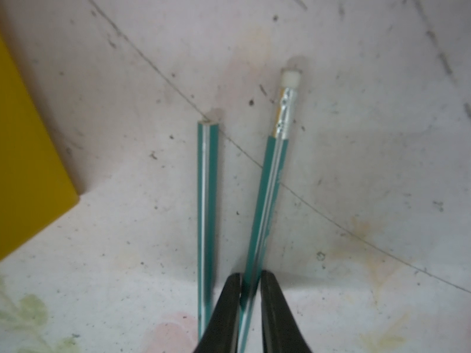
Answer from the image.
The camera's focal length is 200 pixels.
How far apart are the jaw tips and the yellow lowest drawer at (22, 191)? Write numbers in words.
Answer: four inches
